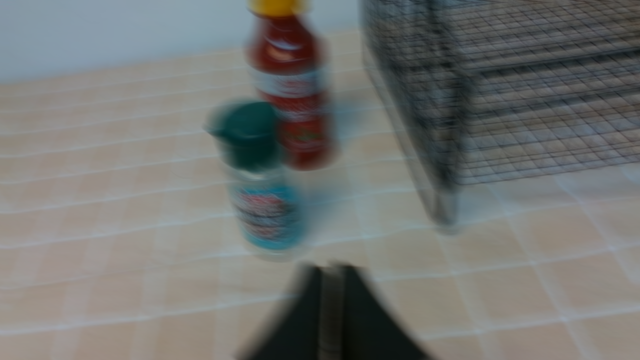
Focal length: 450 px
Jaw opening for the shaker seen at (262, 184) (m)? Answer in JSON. {"estimate_m": 0.035}
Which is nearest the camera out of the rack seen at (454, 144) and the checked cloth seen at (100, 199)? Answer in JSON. {"estimate": "rack"}
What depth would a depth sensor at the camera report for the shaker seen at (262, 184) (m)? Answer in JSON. {"estimate_m": 0.253}
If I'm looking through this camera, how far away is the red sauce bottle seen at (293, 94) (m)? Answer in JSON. {"estimate_m": 0.319}
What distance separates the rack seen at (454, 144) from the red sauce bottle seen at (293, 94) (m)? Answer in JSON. {"estimate_m": 0.126}
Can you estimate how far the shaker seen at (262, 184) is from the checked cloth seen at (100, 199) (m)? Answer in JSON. {"estimate_m": 0.180}
